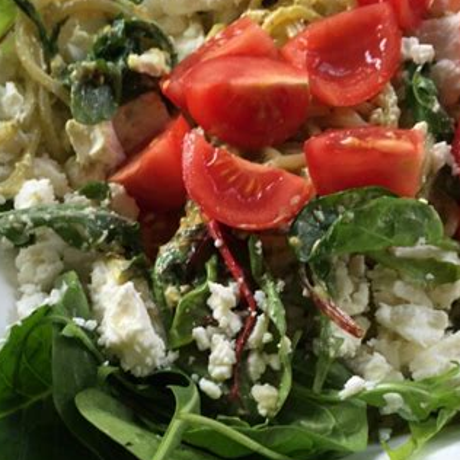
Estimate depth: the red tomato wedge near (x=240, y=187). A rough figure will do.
38 centimeters
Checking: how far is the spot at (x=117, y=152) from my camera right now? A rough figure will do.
40 centimeters
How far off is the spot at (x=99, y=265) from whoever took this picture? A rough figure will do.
39 centimeters
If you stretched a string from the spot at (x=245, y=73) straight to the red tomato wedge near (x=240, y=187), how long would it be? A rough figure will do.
3 centimeters
